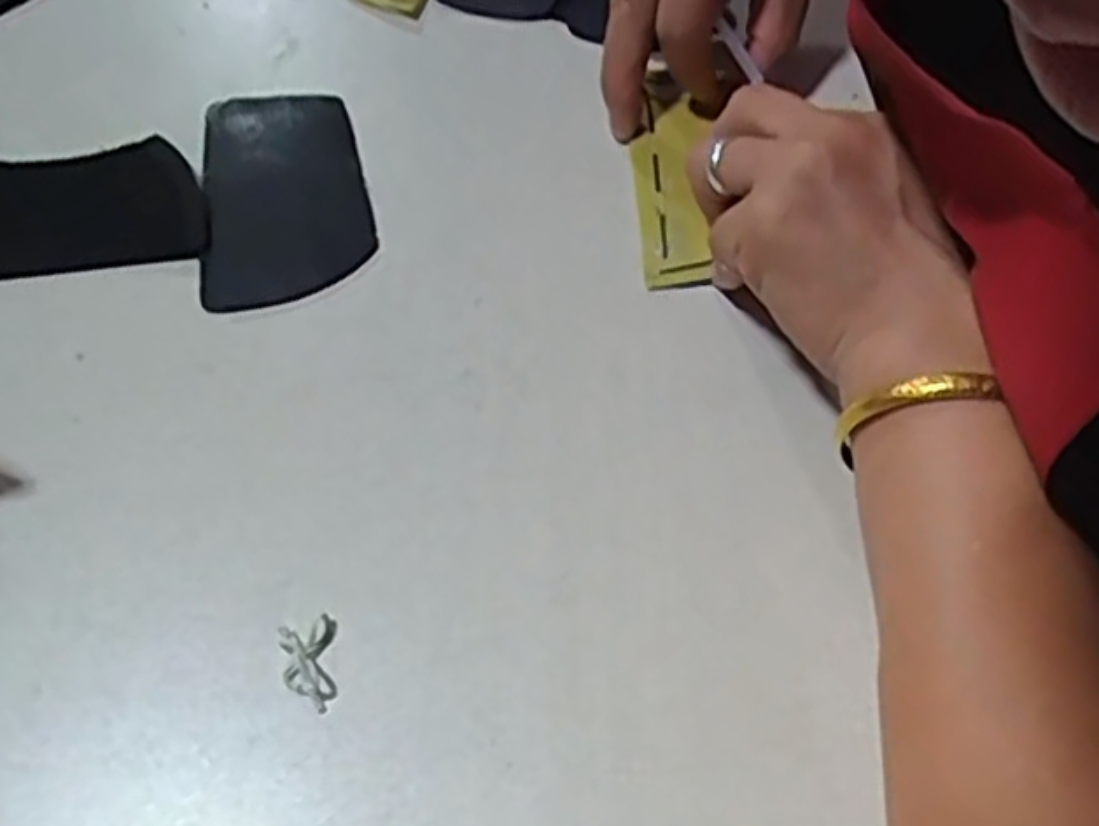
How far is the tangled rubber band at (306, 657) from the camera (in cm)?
32.2
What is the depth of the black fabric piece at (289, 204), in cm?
42.9
